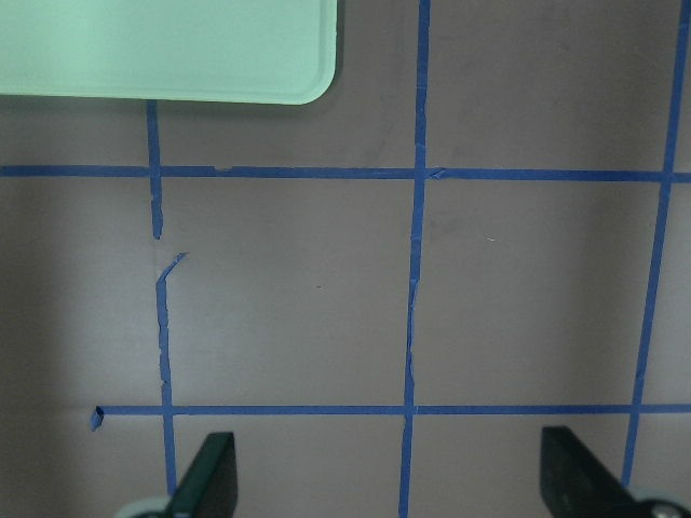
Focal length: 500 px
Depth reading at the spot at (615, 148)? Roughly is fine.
47 cm.

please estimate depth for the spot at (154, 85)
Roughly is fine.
44 cm.

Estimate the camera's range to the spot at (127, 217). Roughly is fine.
47 cm.

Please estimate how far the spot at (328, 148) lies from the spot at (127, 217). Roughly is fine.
20 cm.

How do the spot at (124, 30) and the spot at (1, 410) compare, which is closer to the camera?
The spot at (124, 30).

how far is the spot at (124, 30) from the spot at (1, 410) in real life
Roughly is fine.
39 cm.

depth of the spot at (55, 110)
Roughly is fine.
45 cm.

